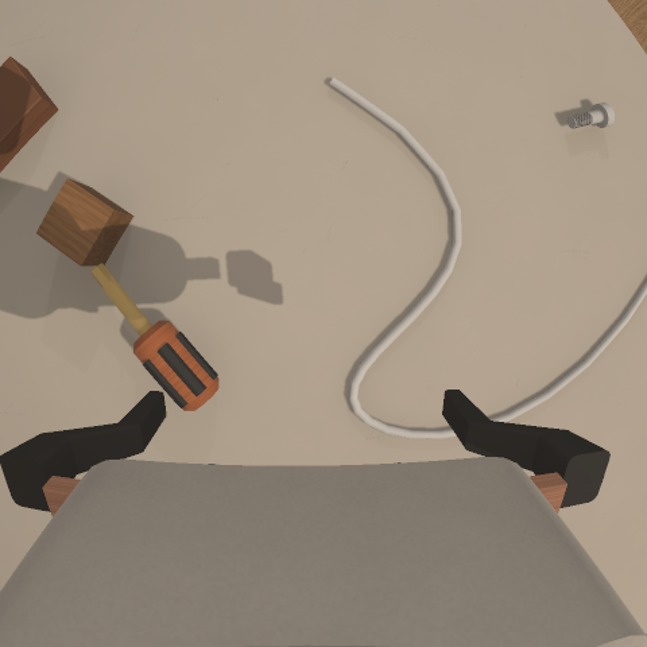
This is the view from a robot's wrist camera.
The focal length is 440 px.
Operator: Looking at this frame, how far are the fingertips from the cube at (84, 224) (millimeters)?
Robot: 122mm.
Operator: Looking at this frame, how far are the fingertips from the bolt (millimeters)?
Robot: 233mm.
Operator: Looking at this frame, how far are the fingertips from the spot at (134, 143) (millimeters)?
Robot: 154mm.
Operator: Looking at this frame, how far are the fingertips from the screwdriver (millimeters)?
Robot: 81mm.
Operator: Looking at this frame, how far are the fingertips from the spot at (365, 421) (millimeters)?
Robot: 93mm.
